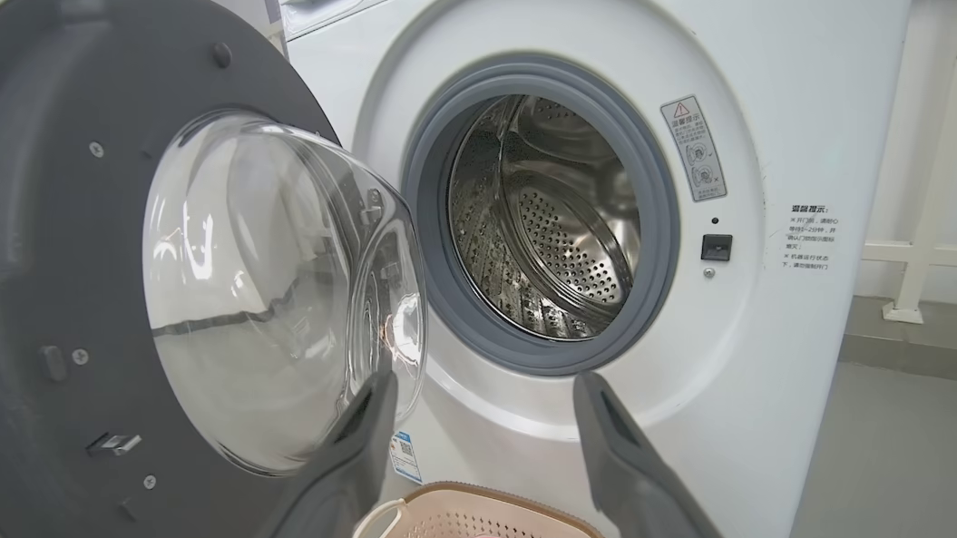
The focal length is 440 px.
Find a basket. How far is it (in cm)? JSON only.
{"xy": [449, 513], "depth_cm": 59.1}
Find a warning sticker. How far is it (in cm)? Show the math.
Location: (683, 111)
Opposite edges: (677, 99), (713, 197)
Size in the image = √((713 - 677)² + (197 - 99)²) = 104 px
Actual size ≈ 8.0 cm
Distance = focal length × actual size / size in the image = 440 × 8.0 / 104 = 33.8 cm
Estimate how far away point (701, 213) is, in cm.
35.6
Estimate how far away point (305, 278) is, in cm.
30.8
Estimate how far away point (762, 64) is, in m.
0.284
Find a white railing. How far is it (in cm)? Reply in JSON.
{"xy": [921, 254], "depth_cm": 82.3}
